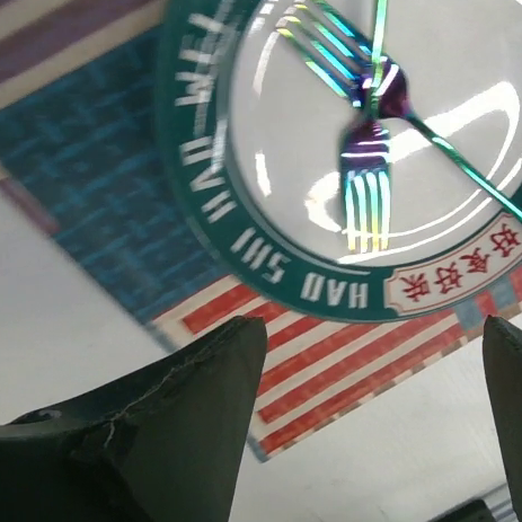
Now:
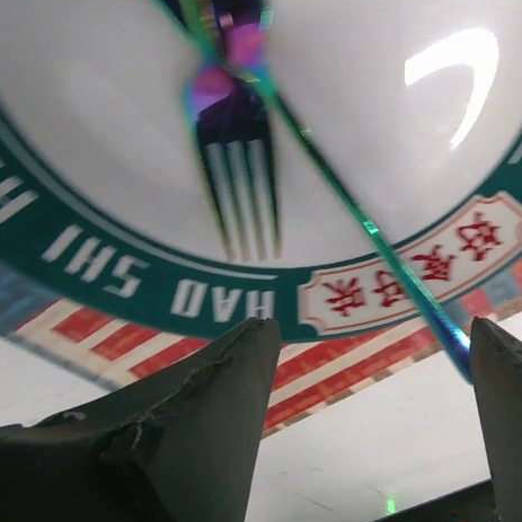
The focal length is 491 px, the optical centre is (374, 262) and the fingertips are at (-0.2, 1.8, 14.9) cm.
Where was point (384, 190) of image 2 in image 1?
[448, 205]
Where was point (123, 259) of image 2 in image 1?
[275, 255]
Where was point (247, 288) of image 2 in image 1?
[350, 280]
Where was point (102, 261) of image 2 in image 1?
[262, 255]
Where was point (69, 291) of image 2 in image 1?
[242, 275]
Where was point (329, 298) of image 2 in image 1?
[405, 288]
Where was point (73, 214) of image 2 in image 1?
[251, 220]
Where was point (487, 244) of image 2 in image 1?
[510, 245]
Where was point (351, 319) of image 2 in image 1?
[420, 303]
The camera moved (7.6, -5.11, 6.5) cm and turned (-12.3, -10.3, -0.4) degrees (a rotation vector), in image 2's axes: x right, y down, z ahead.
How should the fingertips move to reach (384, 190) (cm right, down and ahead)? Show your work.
Match in image 1: (448, 205)
Lens distortion: small
Corrected for the turn = (448, 205) rotated by (12.3, 10.3, 0.4) degrees = (549, 89)
Shift in x = 549 − 384 = 165 px
Pixels from centre = 549 − 374 = 175 px
Depth = (focal length × move right − pixels from centre × move ahead) ÷ shift = (491 × 7.6 − 175 × 6.5) ÷ 165 = (3731.6 − 1137.5) ÷ 165 = 2594.1 ÷ 165 = 15.7 cm
Right of the camera = (x − centre x) × depth ÷ focal length = (384 − 374) × 15.7 ÷ 491 = 0.3 cm
Down from the camera = (y − centre y) × depth ÷ focal length = (190 − 262) × 15.7 ÷ 491 = -2.3 cm
Offset = (right, down, depth) − fingertips = (0.3, -2.3, 15.7) − (-0.2, 1.8, 14.9) = (0.5, -4.1, 0.8) cm
Between the fingers? no
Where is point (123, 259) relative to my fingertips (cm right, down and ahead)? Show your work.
Match in image 1: (275, 255)
Lens distortion: small
Corrected for the turn = (275, 255) rotated by (12.3, 10.3, 0.4) degrees = (364, 148)
Shift in x = 364 − 123 = 241 px
Pixels from centre = 364 − 374 = -10 px
Depth = (focal length × move right − pixels from centre × move ahead) ÷ shift = (491 × 7.6 − (-10) × 6.5) ÷ 241 = (3731.6 − (-65)) ÷ 241 = 3796.6 ÷ 241 = 15.8 cm
Right of the camera = (x − centre x) × depth ÷ focal length = (123 − 374) × 15.8 ÷ 491 = -8.1 cm
Down from the camera = (y − centre y) × depth ÷ focal length = (259 − 262) × 15.8 ÷ 491 = -0.1 cm
Offset = (right, down, depth) − fingertips = (-8.1, -0.1, 15.8) − (-0.2, 1.8, 14.9) = (-7.9, -1.9, 0.9) cm
Between the fingers? no
